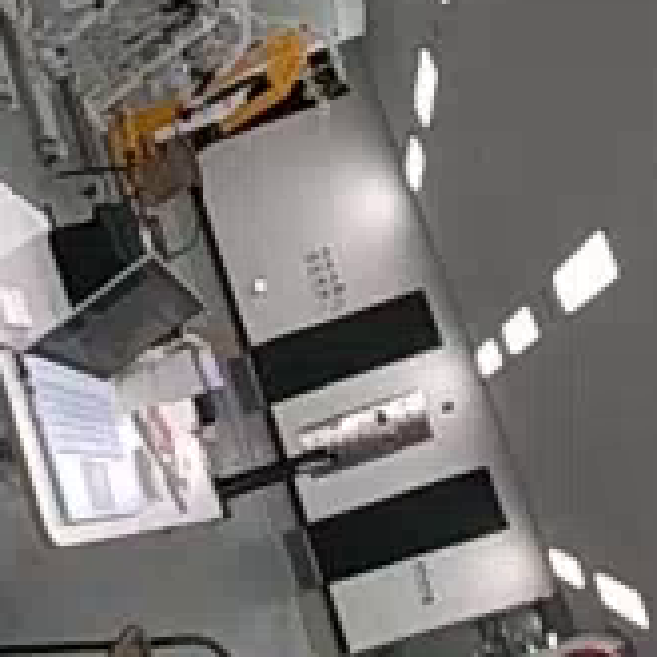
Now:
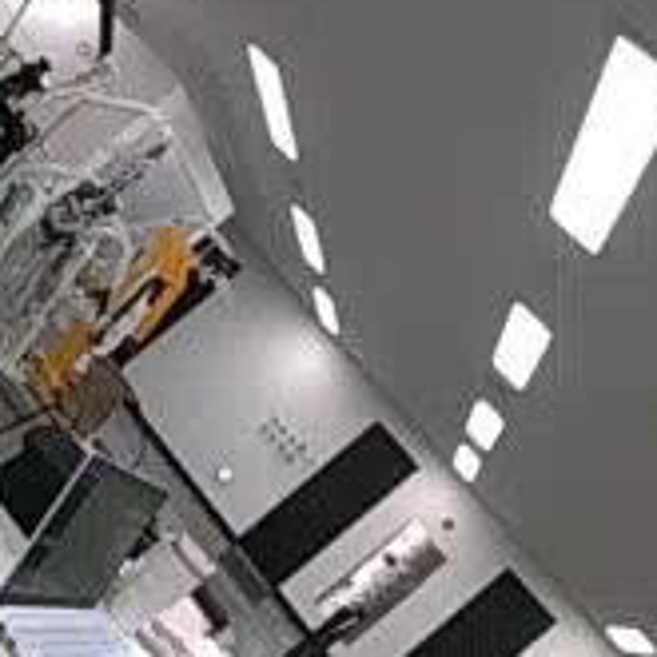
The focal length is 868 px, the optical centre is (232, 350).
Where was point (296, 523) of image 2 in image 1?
[309, 354]
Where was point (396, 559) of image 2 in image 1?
[387, 419]
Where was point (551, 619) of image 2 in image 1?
[504, 523]
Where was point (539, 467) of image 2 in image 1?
[555, 389]
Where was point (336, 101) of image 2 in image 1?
out of view
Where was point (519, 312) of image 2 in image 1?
[597, 242]
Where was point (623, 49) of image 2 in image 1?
out of view
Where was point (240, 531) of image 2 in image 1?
[256, 342]
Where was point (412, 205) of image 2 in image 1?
[540, 95]
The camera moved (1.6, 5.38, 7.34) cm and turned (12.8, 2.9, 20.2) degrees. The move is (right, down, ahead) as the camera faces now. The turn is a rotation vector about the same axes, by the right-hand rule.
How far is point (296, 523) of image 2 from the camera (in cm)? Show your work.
Same point in image 1: (309, 354)
Lens distortion: small
Without the rotation = (309, 354) rotated by (-12.8, -2.9, -20.2) degrees = (298, 527)
Disparity in y = 527 − 523 = 4 px, too small to triangulate
Depth by eye ≈ 870.2 cm
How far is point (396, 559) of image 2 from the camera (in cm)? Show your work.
Same point in image 1: (387, 419)
Lens distortion: small
Without the rotation = (387, 419) rotated by (-12.8, -2.9, -20.2) degrees = (397, 562)
Disparity in y = 562 − 559 = 3 px, too small to triangulate
Depth by eye ≈ 875.7 cm
